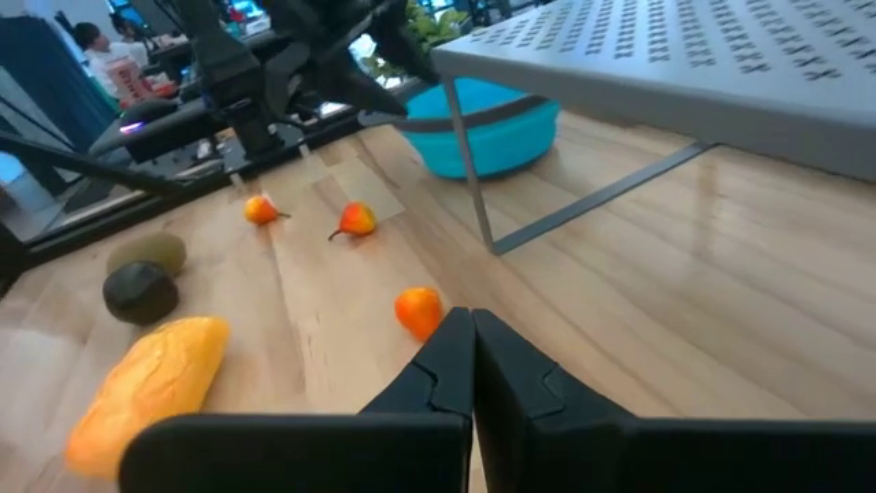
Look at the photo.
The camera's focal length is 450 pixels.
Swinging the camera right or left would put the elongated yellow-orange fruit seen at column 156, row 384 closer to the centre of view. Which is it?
Left
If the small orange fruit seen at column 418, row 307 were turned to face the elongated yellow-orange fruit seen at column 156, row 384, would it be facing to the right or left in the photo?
Left
